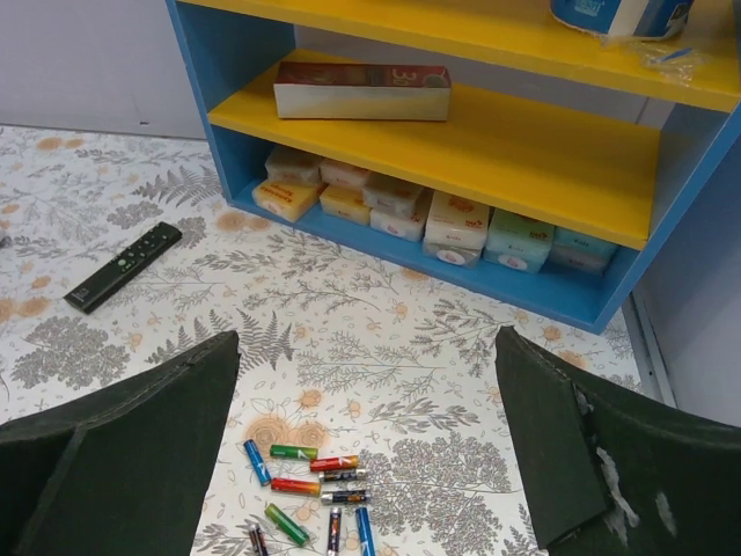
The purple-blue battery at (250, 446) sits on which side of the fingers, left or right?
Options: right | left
left
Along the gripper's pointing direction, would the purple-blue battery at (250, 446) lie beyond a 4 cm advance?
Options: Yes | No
Yes
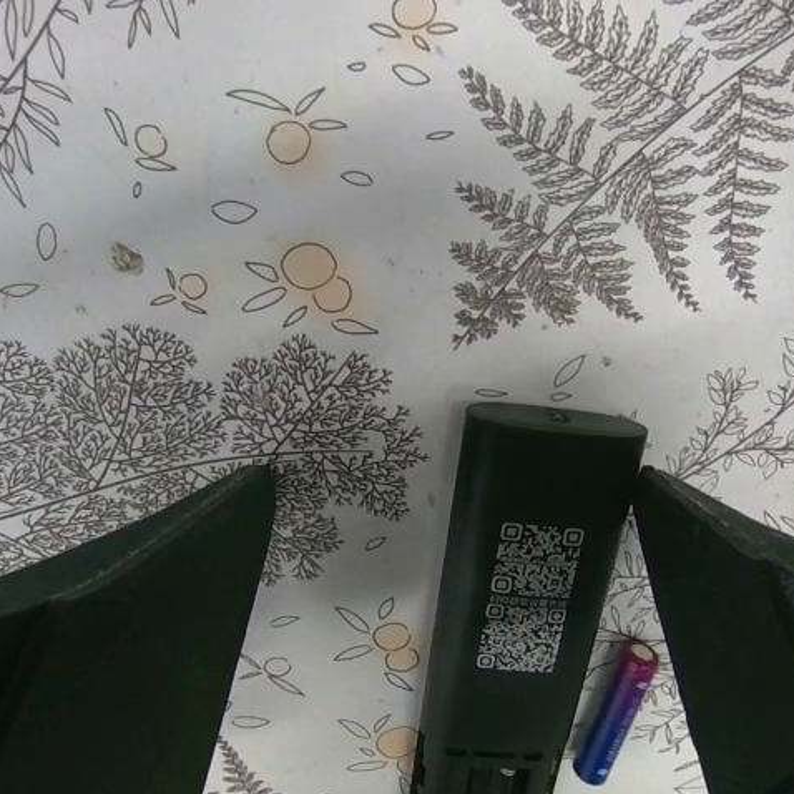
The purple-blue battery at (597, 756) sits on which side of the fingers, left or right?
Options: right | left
right
